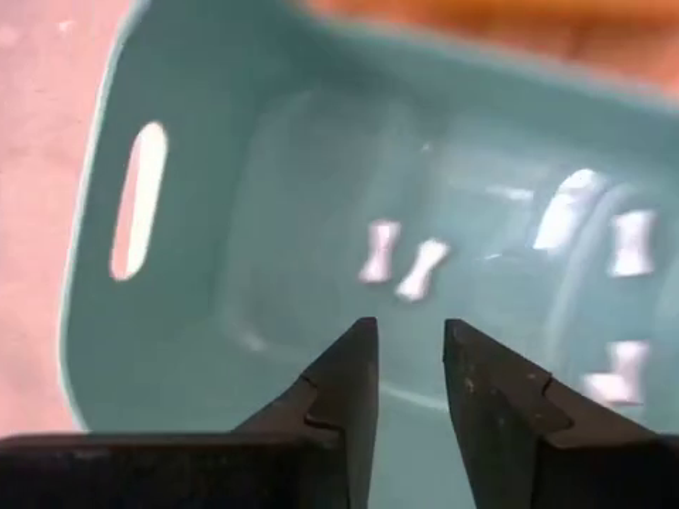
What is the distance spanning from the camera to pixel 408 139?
18.1 centimetres

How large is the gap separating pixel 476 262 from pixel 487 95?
0.209 ft

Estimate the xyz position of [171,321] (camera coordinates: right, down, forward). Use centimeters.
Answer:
(-6.0, 2.4, 17.0)

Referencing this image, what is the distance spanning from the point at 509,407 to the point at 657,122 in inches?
4.58

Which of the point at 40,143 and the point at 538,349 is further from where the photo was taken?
the point at 40,143

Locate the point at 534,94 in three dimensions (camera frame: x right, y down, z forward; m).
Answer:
(0.061, -0.051, 0.140)

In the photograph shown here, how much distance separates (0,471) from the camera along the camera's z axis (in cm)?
3.7

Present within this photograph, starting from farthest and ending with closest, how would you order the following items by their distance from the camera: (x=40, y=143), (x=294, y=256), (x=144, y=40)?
1. (x=40, y=143)
2. (x=294, y=256)
3. (x=144, y=40)

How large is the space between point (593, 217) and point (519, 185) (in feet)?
0.100

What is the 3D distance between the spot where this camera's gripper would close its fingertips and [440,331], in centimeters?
8.1

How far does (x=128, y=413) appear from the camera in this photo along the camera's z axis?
0.473ft

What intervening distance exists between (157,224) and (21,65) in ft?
0.411

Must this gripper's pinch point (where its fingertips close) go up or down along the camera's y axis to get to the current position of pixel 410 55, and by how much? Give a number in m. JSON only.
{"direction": "up", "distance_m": 0.082}

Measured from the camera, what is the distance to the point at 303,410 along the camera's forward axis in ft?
0.209

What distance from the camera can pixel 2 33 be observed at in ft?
0.698

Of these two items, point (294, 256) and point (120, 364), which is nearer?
point (120, 364)

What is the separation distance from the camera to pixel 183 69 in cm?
13.7

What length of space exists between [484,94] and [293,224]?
0.293 feet

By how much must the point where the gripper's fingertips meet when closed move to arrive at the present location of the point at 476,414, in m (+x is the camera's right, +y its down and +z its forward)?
(0.006, 0.008, -0.030)

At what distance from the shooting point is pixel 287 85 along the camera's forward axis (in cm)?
18.0

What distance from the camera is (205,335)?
187mm

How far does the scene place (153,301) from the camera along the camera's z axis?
6.30 inches

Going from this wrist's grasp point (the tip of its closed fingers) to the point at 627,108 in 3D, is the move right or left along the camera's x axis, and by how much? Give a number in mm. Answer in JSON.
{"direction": "right", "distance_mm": 67}

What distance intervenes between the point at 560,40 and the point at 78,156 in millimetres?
209

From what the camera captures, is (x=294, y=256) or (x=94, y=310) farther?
(x=294, y=256)

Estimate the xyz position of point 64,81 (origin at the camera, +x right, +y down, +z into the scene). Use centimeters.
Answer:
(-12.1, -7.6, 20.9)

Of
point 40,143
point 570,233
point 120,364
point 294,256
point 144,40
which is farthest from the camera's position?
point 40,143
